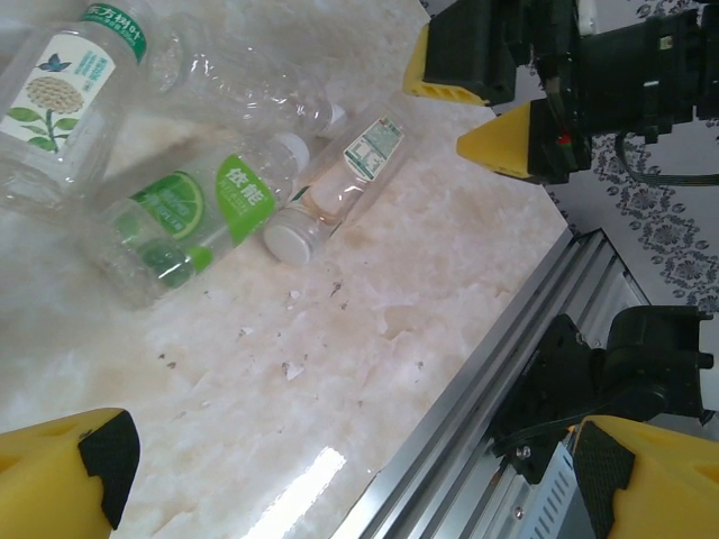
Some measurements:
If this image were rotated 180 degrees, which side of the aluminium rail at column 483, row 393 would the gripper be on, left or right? Right.
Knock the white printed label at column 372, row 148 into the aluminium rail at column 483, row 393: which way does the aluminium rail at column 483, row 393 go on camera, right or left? Right.
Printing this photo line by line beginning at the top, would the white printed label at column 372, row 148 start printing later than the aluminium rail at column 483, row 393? No.
